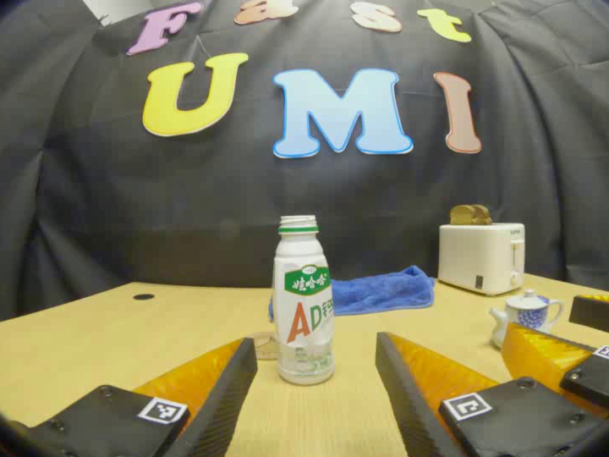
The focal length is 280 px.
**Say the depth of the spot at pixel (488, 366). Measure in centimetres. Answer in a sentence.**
The depth is 23.5 cm.

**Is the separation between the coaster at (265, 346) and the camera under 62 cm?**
yes

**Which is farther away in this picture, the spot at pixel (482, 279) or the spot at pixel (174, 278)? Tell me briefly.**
Farther: the spot at pixel (174, 278)

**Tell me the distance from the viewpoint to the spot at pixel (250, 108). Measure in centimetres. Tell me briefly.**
About 65.3 cm.

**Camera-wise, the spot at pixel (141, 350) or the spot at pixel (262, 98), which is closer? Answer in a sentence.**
It looks like the spot at pixel (141, 350) is nearer.

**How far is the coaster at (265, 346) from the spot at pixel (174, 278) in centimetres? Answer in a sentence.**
My estimate is 47.4 cm.

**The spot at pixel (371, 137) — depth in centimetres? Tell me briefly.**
Roughly 65.5 cm from the viewpoint.

